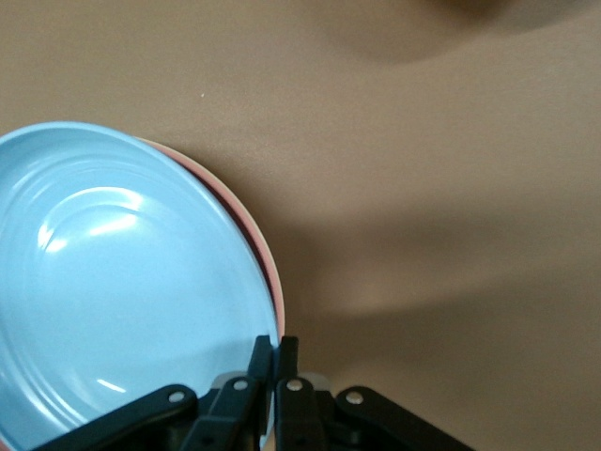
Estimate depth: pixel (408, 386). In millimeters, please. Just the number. 218
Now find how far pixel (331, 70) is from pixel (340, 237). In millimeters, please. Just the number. 95
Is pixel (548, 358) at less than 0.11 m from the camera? nope
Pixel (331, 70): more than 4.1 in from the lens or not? yep
